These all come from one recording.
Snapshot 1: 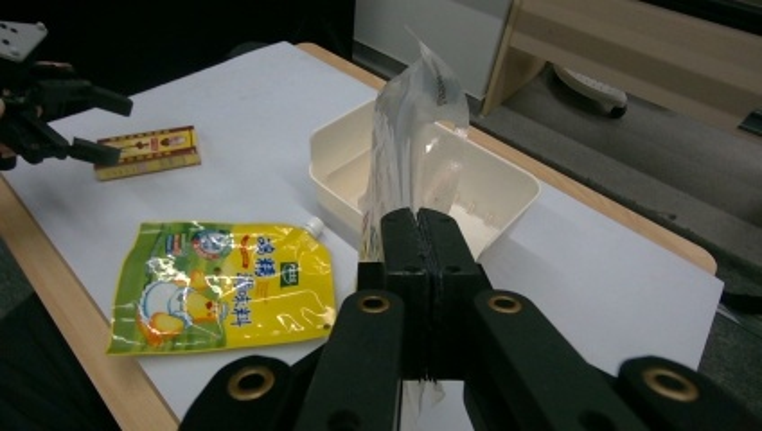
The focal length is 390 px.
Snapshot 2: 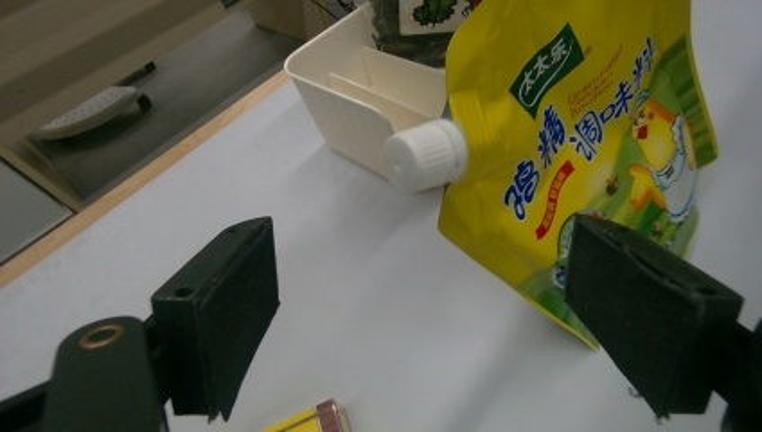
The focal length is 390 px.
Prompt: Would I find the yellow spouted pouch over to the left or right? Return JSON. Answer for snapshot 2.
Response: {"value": "right"}

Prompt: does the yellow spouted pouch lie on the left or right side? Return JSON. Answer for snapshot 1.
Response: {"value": "left"}

